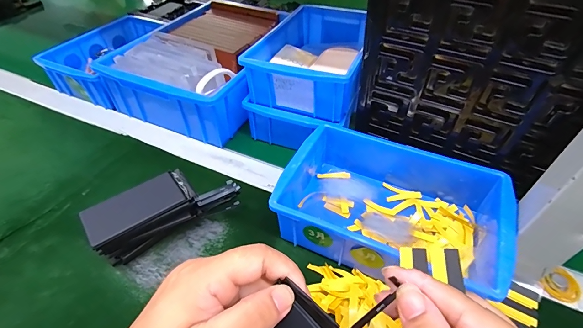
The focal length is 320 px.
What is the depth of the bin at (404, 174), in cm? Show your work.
Opposite edges: (277, 180), (516, 246)
Real size ~ 25.0 cm
Size in pixels = sqrt((516 - 277)**2 + (246 - 180)**2) = 248 px
Depth = focal length * real size / size in pixels = 320 * 25.0 / 248 = 32.3 cm
